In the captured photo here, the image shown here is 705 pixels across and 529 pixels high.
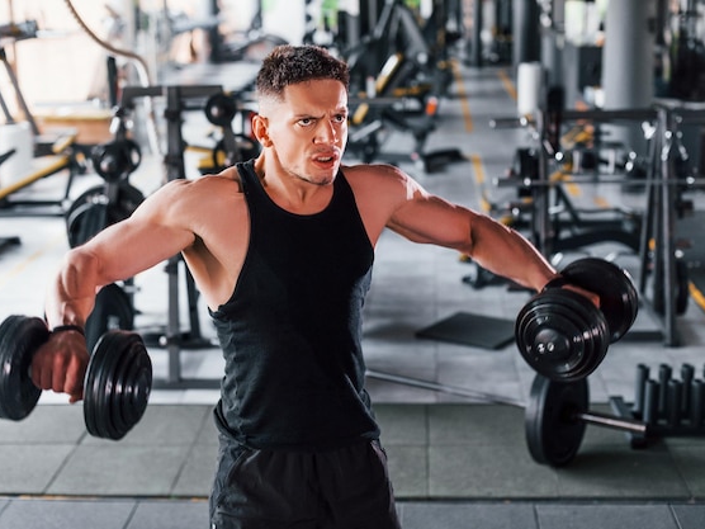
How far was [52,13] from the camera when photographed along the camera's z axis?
13.4 metres

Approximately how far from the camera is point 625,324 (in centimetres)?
210

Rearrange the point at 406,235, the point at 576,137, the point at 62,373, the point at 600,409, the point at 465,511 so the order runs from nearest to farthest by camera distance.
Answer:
the point at 62,373 → the point at 406,235 → the point at 465,511 → the point at 600,409 → the point at 576,137

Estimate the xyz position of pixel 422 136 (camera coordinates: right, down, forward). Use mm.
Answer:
(621, -1131, 9312)

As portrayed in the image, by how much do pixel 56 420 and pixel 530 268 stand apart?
263cm

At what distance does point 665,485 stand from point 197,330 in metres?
2.35

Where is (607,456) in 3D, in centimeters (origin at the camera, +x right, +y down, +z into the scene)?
(90, 68, 373)

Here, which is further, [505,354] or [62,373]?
[505,354]

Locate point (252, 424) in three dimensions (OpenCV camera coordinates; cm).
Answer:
(-19, 30, 198)

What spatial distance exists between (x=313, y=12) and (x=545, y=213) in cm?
1208

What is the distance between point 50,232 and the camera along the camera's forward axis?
7.37 metres

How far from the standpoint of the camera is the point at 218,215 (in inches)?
76.5

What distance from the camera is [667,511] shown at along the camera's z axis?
329 centimetres

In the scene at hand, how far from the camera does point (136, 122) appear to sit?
10134 millimetres

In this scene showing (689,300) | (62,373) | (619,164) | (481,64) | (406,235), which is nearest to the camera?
(62,373)

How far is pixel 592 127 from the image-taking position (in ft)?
28.6

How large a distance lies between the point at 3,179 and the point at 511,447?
528 centimetres

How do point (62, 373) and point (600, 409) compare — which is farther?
point (600, 409)

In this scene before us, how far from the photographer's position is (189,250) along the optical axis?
79.3 inches

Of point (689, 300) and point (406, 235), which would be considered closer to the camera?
point (406, 235)

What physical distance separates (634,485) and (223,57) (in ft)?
40.5

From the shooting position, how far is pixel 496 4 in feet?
72.2

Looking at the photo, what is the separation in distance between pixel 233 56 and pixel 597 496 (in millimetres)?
11891
